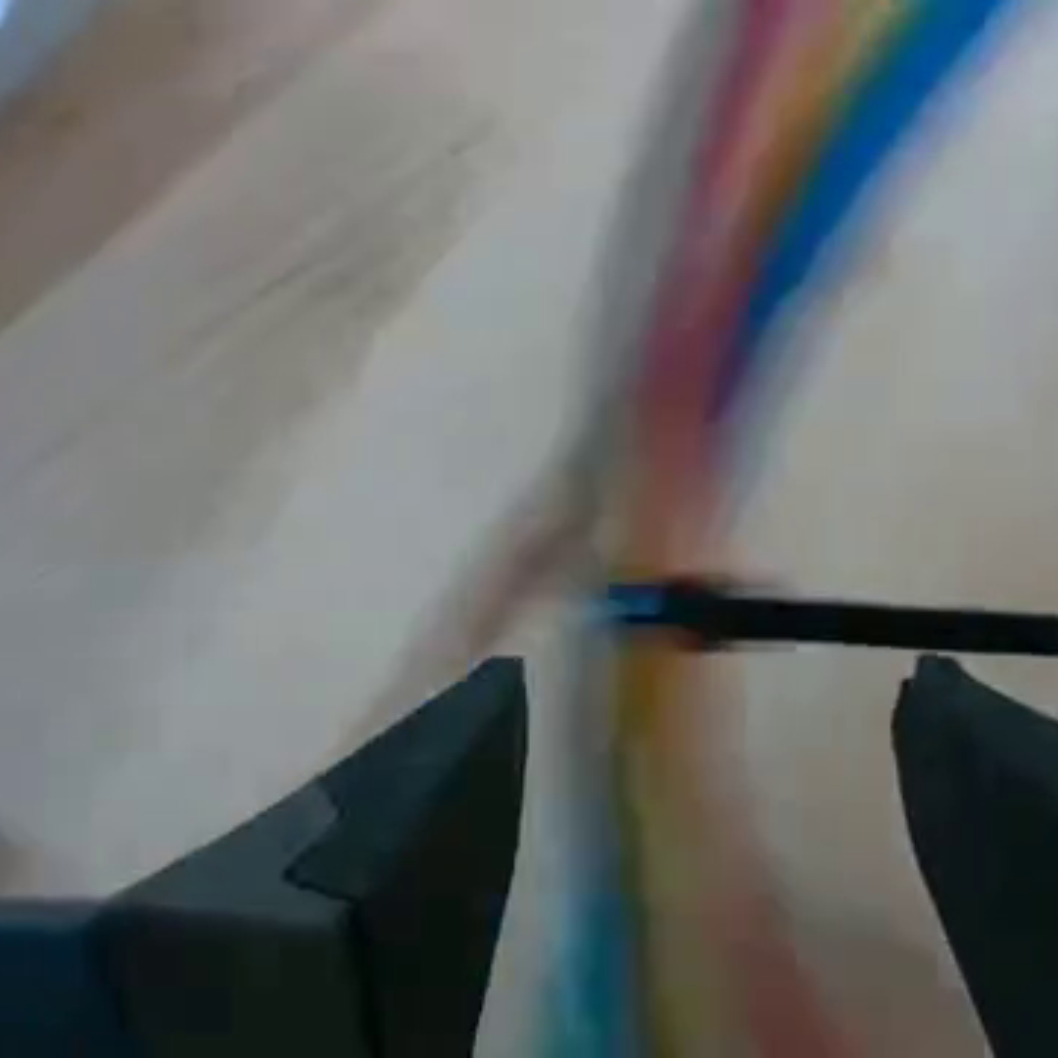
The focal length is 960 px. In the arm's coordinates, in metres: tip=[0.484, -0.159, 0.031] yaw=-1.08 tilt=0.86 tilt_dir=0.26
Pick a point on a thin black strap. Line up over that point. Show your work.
Thin black strap: pixel (689, 606)
Going straight down, the gripper lands at: (630, 769)
Gap right in the image ≈ 0.009 m
Gap up in the image ≈ 0.026 m
Image right, in the arm's axes = (cos(yaw), sin(yaw)) = (cos(-1.08), sin(-1.08)) = (0.471, -0.882)
Image up, in the arm's axes = (-sin(yaw), cos(yaw)) = (0.882, 0.471)
Move = gap right × image right + gap up × image up = 0.009 × (0.471, -0.882) + 0.026 × (0.882, 0.471) = (0.027, 0.004) m
Goal = tip + move = (0.484, -0.159) + (0.027, 0.004) = (0.511, -0.155) m
Distance to move = √(0.027² + 0.004²) = 0.027 m
Already lined up (within 0.02 m)? 0.027 ≥ 0.02, so no
